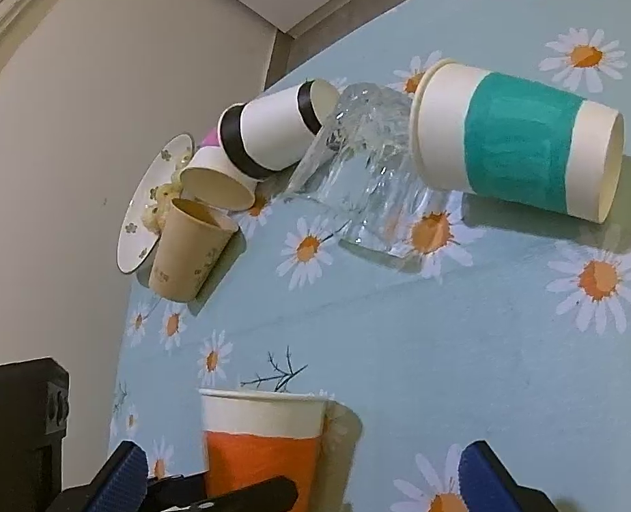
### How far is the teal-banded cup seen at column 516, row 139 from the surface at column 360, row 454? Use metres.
about 0.181m

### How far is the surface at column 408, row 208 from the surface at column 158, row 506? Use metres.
about 0.242m

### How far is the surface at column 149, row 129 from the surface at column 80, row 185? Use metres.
about 0.263m

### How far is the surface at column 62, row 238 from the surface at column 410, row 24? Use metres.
about 0.745m

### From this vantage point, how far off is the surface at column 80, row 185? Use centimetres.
about 81.1cm

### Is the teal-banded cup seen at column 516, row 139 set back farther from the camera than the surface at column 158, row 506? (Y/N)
N

